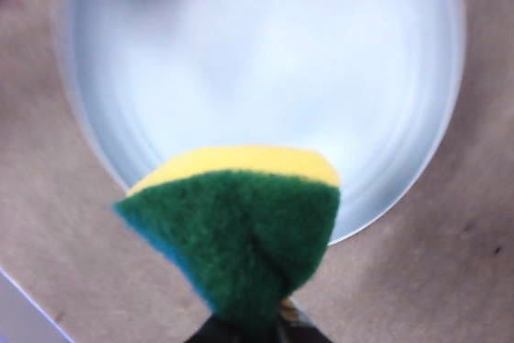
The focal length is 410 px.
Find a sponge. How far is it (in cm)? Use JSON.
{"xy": [241, 214], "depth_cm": 10.1}
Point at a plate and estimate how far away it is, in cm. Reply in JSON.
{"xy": [352, 81], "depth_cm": 30.2}
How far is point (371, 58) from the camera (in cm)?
29.4
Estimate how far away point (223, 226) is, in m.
0.100
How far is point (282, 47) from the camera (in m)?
0.316
